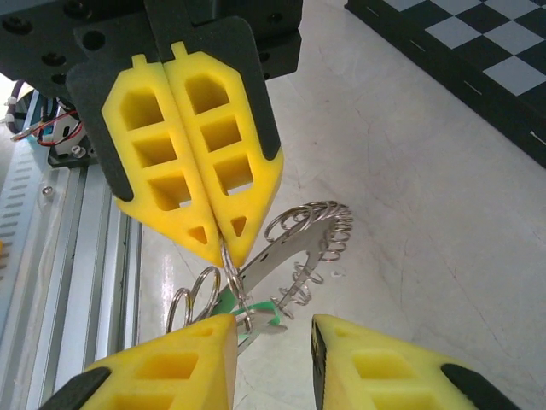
What's the depth to point (434, 196)?
29.8 cm.

How far is point (166, 30) from where the picture was taken?
8.9 cm.

Need depth of point (57, 254) from the camera.
30.2 cm.

Which is farther away in this picture, point (467, 49) or point (163, 376)?
Point (467, 49).

depth from camera for point (508, 124)
31.3 cm.

distance point (57, 254) and point (508, 124)
43.4 cm.

distance from camera to point (303, 125)?
35.3 cm.

